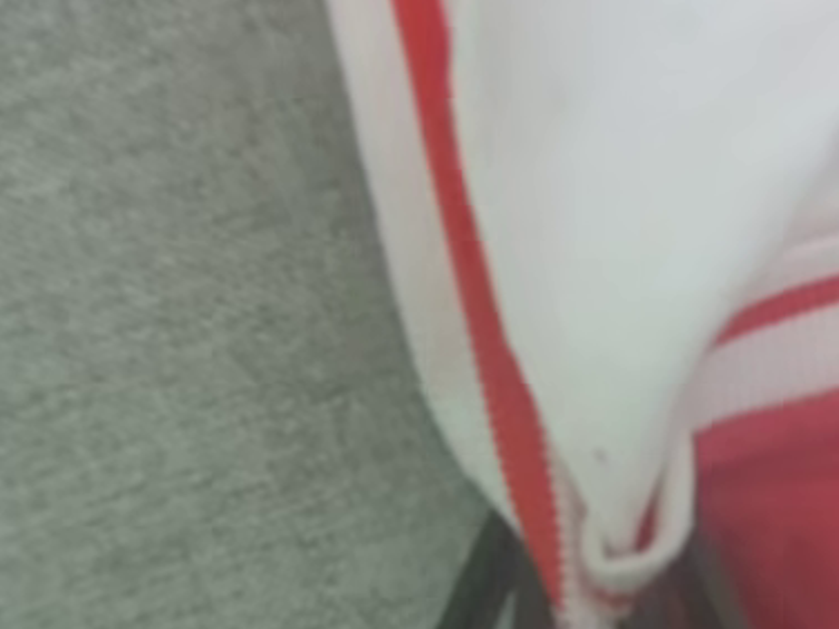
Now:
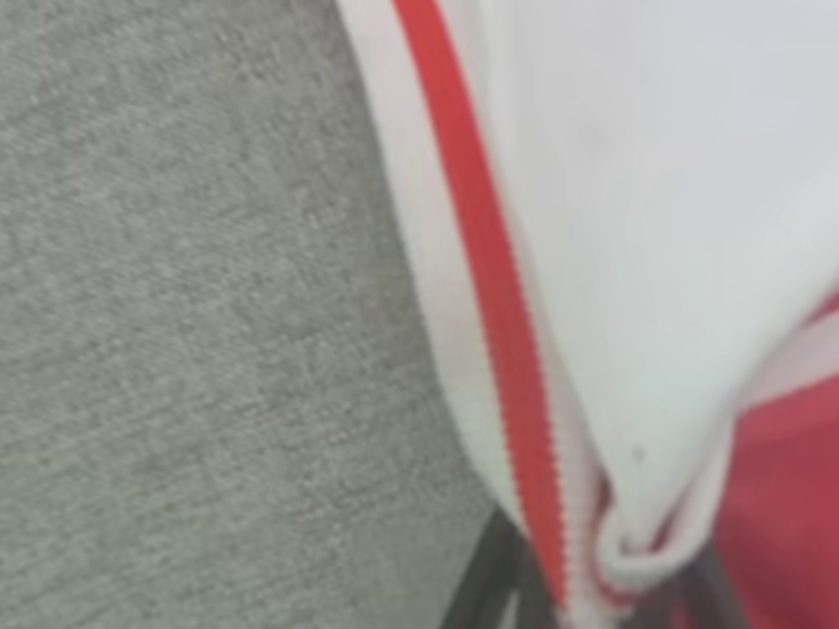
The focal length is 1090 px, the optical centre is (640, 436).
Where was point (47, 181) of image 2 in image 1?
out of view
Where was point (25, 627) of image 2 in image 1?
out of view
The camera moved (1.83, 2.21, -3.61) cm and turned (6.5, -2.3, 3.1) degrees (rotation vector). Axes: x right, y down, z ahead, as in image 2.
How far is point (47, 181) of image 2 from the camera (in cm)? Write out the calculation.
Same point in image 1: out of view, so can't triangulate
Estimated depth ≈ 13.5 cm
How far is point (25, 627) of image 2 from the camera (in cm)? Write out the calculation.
Same point in image 1: out of view, so can't triangulate
Estimated depth ≈ 13.5 cm
